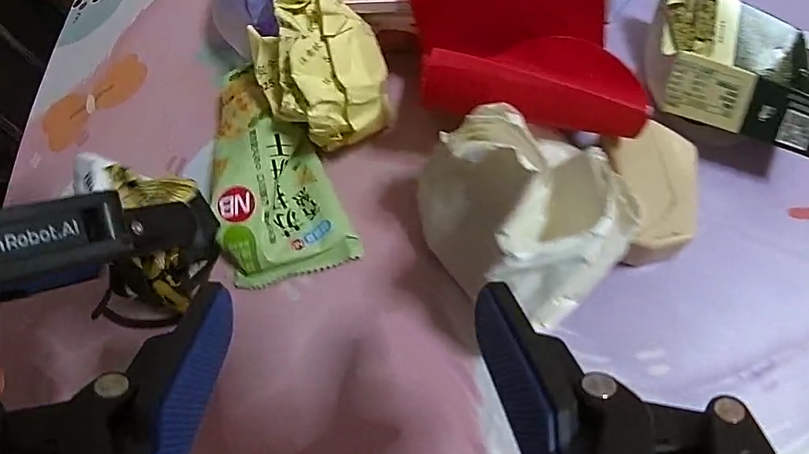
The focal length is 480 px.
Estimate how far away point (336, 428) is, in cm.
18.1
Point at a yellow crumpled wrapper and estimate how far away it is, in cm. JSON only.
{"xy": [325, 65], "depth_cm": 20.3}
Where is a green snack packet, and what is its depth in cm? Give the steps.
Location: (274, 206)
Edge pixels: (210, 200), (317, 155)
Size in pixels = √((317 − 210)² + (200 − 155)²) = 116 px
Physical size ≈ 5.6 cm
Distance = focal length × physical size ÷ size in pixels = 480 × 5.6 ÷ 116 = 23.2 cm
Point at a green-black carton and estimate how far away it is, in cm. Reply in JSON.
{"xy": [737, 73], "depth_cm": 15.1}
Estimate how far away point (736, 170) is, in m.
0.180
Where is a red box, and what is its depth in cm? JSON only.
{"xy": [509, 18], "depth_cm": 19.3}
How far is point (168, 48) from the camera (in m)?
0.328
